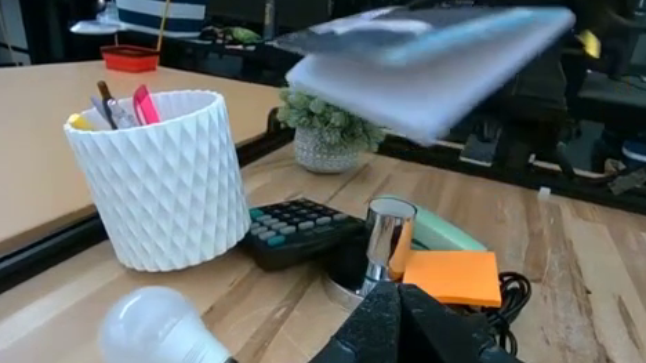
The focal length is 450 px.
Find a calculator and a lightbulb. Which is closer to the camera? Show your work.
Calculator: pixel (298, 228), depth ≈ 41.8 cm
Lightbulb: pixel (160, 347), depth ≈ 25.8 cm
Compare the depths: 25.8 < 41.8
Closer: lightbulb
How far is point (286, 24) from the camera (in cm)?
250.8
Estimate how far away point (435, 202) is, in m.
0.594
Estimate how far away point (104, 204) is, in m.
0.329
